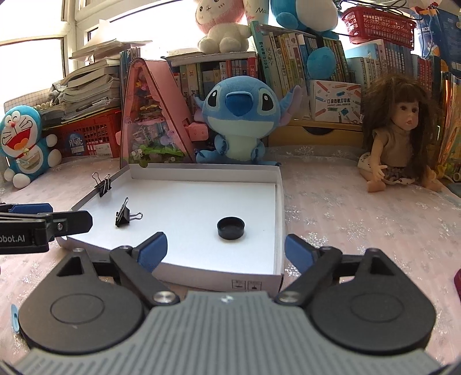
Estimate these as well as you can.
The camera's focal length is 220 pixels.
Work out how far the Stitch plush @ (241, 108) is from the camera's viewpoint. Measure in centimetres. The Stitch plush @ (241, 108) appears at a camera distance of 35.3 cm.
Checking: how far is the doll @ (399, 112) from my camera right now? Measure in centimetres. Seen from the camera, the doll @ (399, 112) lies at a depth of 29.6 cm.
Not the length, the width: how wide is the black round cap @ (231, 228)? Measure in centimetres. The black round cap @ (231, 228) is approximately 3.3 cm in width.
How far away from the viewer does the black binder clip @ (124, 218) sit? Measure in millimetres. The black binder clip @ (124, 218) sits 282 mm from the camera.
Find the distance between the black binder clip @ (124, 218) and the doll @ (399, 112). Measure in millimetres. The direct distance between the black binder clip @ (124, 218) and the doll @ (399, 112) works out to 513 mm.
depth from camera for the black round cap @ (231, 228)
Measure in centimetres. The black round cap @ (231, 228) lies at roughly 26.0 cm from the camera.
